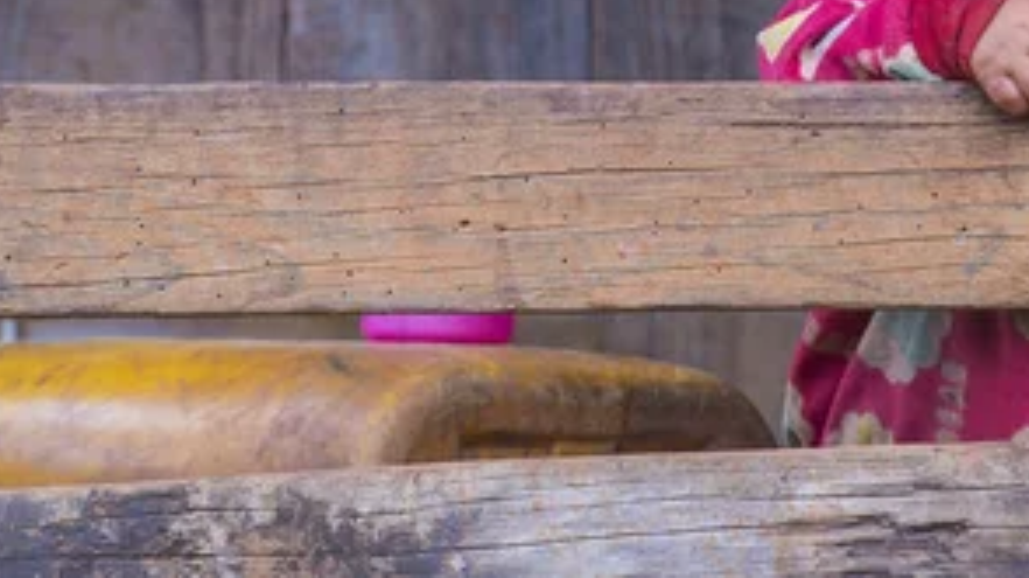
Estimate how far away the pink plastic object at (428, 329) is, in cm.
606.7
